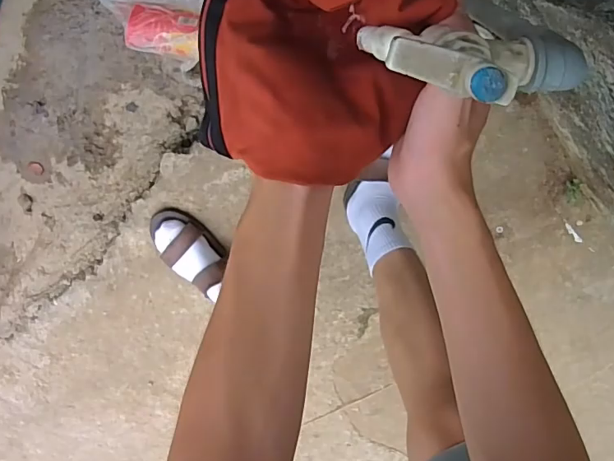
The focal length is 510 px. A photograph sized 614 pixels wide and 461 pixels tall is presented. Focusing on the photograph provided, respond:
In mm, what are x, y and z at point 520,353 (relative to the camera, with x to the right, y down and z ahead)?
(124, 68, 267)

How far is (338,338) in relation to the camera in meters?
1.07

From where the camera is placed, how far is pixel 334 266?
3.098 feet

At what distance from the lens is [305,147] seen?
0.951ft

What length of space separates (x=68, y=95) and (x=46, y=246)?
0.34 m

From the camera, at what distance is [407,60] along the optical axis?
0.19 m

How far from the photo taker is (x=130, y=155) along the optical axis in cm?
85.1

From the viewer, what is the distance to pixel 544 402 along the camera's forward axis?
25.8 centimetres

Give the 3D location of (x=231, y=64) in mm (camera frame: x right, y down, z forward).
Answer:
(-42, -95, 275)

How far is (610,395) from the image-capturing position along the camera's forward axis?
1187mm

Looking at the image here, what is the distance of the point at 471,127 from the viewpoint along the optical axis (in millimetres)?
281

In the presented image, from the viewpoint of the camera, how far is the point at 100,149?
848 mm

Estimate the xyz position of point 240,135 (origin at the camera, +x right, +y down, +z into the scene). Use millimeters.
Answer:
(-39, -57, 296)

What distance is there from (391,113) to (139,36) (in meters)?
0.52
